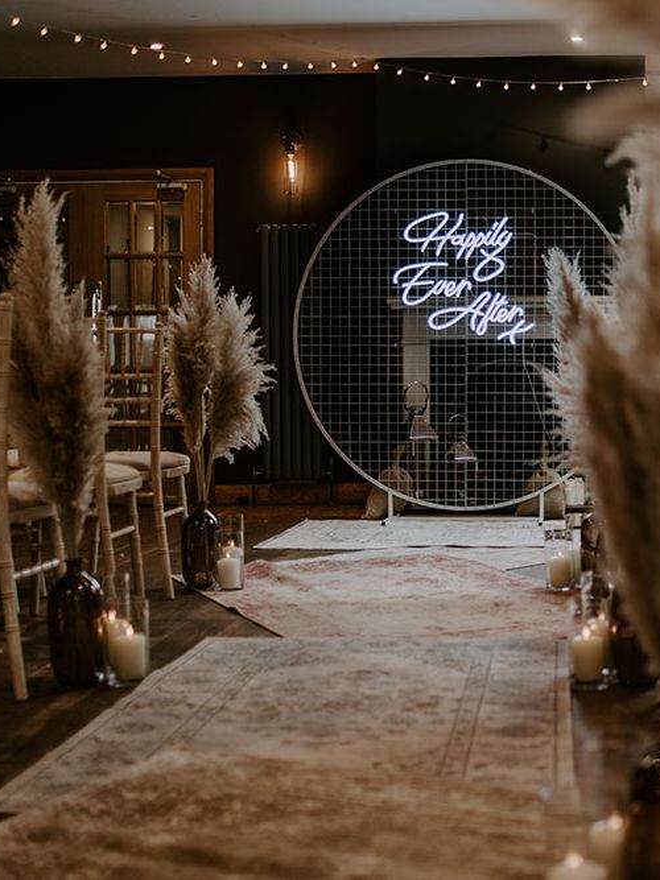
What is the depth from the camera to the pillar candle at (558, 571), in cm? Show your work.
Opposite edges: (560, 551), (560, 590)
True size parallel to the image plane ~ 14.9 cm
Apparent size = 590 - 551 = 39 px
Focal length ~ 1270 px
Distance = focal length * true size / apparent size = 1270 * 14.9 / 39 = 485.2 cm
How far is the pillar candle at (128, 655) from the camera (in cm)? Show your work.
Opposite edges: (130, 628), (130, 682)
True size parallel to the image plane ~ 14.5 cm
Apparent size = 682 - 628 = 54 px
Distance = focal length * true size / apparent size = 1270 * 14.5 / 54 = 341.0 cm
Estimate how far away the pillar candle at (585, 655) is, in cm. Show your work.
Opposite edges: (587, 627), (587, 684)
True size parallel to the image plane ~ 14.4 cm
Apparent size = 684 - 627 = 57 px
Distance = focal length * true size / apparent size = 1270 * 14.4 / 57 = 320.8 cm
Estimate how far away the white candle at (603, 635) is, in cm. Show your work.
Opposite edges: (592, 618), (610, 665)
True size parallel to the image plane ~ 13.0 cm
Apparent size = sqrt((610 - 592)**2 + (665 - 618)**2) = 50 px
Distance = focal length * true size / apparent size = 1270 * 13.0 / 50 = 330.2 cm
